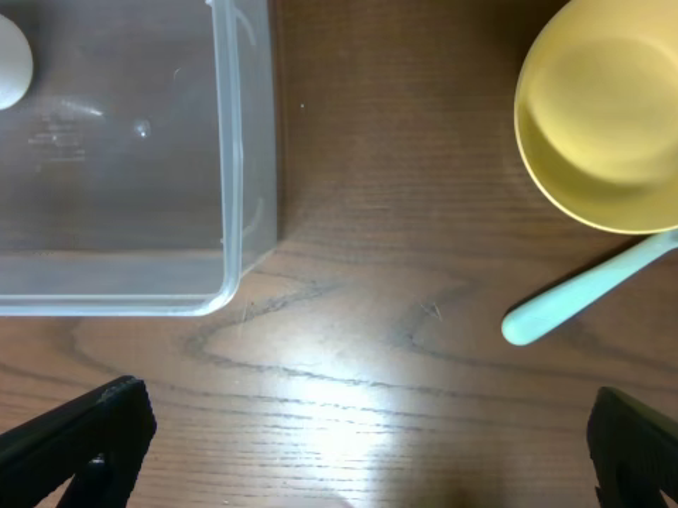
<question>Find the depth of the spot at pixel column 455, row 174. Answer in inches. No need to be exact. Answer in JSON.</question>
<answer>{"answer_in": 10}</answer>
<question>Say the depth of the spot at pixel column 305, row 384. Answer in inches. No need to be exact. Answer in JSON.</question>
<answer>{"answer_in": 12}</answer>
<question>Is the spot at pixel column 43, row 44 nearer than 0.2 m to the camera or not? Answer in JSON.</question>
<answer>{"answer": false}</answer>
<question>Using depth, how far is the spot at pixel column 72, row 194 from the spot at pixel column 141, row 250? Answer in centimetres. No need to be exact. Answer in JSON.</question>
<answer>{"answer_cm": 6}</answer>
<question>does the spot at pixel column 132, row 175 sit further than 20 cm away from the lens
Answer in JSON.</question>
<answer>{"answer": true}</answer>
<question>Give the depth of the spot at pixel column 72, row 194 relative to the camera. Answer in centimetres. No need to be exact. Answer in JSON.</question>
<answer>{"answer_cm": 31}</answer>
